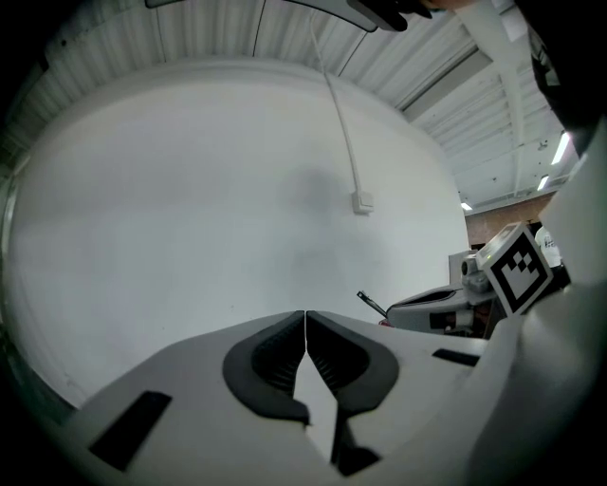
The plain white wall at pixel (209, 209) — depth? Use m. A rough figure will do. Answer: ~0.39 meters
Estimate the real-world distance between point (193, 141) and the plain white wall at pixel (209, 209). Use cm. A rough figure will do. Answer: ~30 centimeters
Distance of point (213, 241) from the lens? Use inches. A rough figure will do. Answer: ~15 inches
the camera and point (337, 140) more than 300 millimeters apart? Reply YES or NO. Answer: YES
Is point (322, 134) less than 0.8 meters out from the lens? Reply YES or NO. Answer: YES
